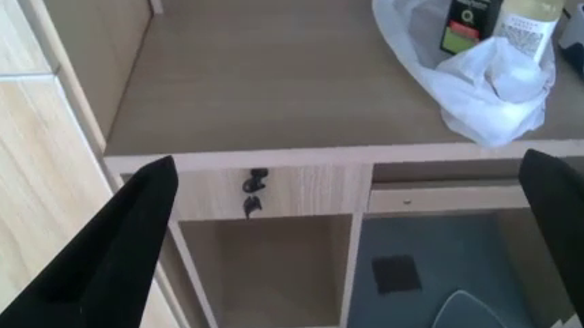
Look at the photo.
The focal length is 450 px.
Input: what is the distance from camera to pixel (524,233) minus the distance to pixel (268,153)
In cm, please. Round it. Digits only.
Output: 52
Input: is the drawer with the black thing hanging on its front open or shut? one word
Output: Shut
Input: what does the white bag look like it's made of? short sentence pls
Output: It looks like thin plastic.
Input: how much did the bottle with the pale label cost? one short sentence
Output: Can't tell the price from the photo.
